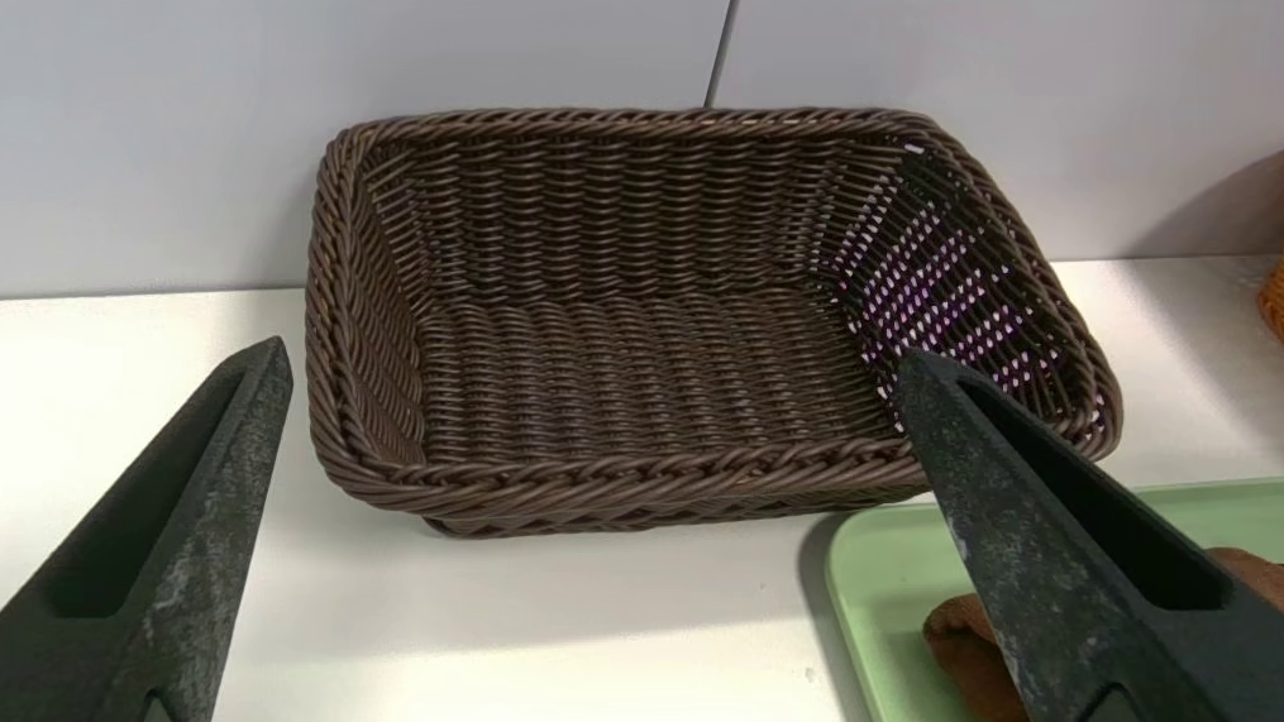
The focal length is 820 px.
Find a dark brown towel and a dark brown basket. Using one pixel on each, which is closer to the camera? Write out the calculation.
Dark brown towel: at (959, 634), depth ≈ 31.2 cm
Dark brown basket: at (626, 290), depth ≈ 43.4 cm
Comparison: 31.2 < 43.4
Closer: dark brown towel
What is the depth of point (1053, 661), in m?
0.086
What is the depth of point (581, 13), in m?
0.340
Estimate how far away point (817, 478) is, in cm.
27.1
